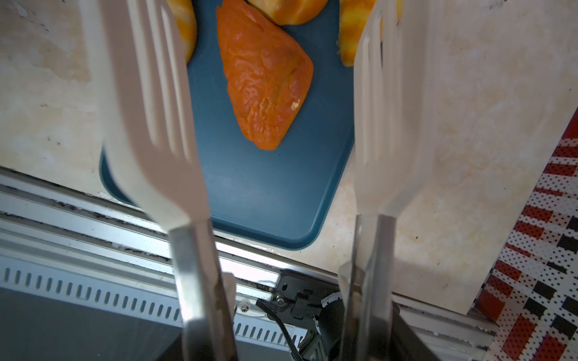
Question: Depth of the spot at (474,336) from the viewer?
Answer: 35.6cm

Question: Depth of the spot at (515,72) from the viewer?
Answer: 28.2cm

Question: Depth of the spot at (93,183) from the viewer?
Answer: 23.7cm

